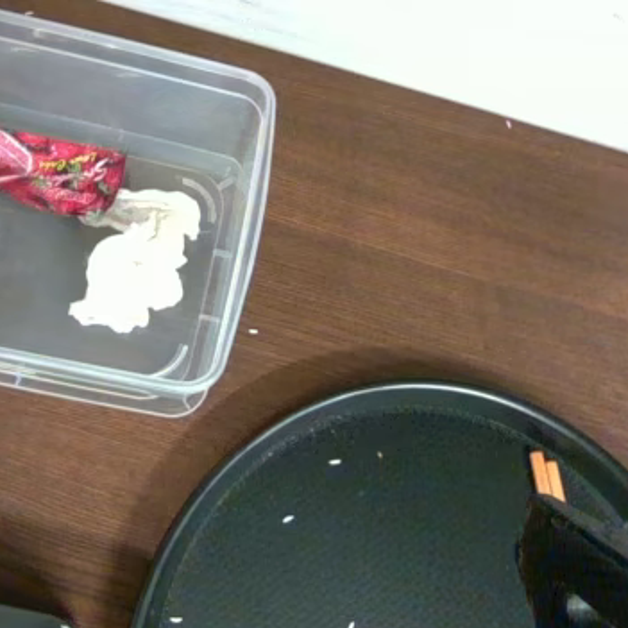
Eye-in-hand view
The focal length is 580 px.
Input: Relative to the gripper, how far over to the left or right is the red wrapper?
Output: 4.6 in to the left
Input: How much does the wrist need to advance for the fingertips to be even with the white tissue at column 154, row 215?
Output: around 11.6 in
Input: Robot, how far are your fingertips from the round black tray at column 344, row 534?
Output: around 11.4 in
Input: Does the hand's line of travel pass the white tissue at a distance of 1 in or less?
Output: no
